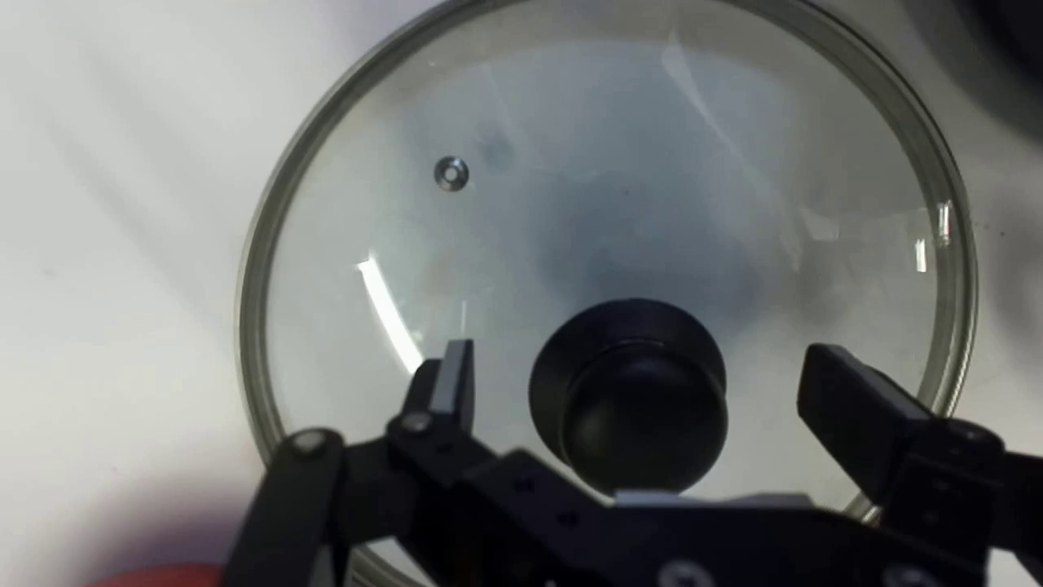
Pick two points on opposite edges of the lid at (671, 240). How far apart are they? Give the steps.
Physical span ~ 24.3 cm
Edge pixels: (265, 196), (974, 273)
Span in the image = sqrt((974 - 265)**2 + (273 - 196)**2) = 713 px
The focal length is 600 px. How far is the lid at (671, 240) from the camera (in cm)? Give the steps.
Depth = focal length * physical span / span in the image = 600 * 24.3 / 713 = 20.4 cm
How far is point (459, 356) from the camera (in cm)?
14.5
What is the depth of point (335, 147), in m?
0.19
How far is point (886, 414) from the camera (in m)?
0.13
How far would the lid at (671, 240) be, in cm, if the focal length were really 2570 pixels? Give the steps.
Depth = focal length * physical span / span in the image = 2570 * 24.3 / 713 = 87.6 cm
